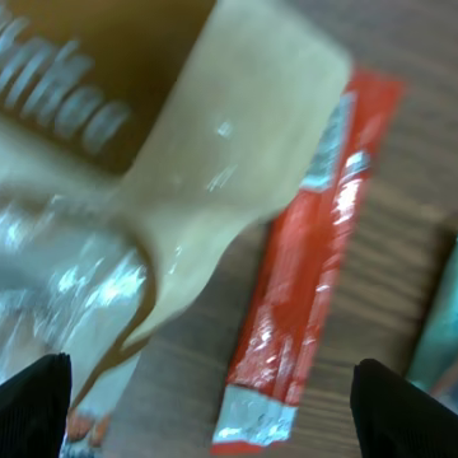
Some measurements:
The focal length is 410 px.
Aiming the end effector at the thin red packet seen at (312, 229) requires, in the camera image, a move up.
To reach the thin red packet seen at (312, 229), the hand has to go right.
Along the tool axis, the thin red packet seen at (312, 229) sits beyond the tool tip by 0.060m.
